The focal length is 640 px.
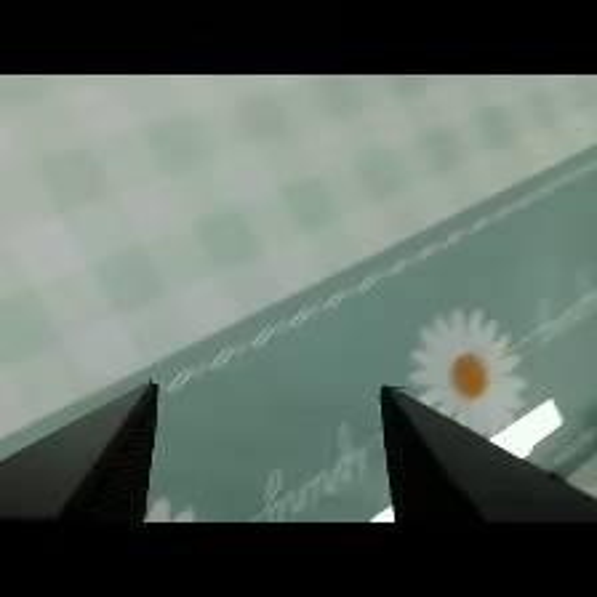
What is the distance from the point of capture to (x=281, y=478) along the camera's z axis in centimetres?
46.0

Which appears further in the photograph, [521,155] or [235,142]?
[521,155]

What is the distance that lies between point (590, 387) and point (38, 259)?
0.52m

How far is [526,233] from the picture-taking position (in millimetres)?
639

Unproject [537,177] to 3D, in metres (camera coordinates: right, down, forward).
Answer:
(0.268, -0.137, 0.662)

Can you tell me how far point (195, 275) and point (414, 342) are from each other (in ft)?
0.65

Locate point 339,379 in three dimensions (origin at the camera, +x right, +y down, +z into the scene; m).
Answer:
(0.048, 0.055, 0.497)

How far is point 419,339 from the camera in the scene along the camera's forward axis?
543 mm

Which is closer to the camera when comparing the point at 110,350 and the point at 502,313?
the point at 110,350

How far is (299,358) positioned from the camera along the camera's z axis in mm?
485

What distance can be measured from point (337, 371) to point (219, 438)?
0.359 feet

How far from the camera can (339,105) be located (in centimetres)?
55.7

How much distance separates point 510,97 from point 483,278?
207mm

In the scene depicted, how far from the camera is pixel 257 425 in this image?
0.46 m

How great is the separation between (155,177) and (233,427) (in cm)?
18.7

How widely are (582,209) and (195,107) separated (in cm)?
44.3

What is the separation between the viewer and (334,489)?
478 mm

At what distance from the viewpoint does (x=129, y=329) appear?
427 mm

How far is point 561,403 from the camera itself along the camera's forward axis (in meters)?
0.61

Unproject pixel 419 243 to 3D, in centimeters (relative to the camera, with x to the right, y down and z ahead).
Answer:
(12.5, -5.8, 56.6)

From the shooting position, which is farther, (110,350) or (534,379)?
(534,379)
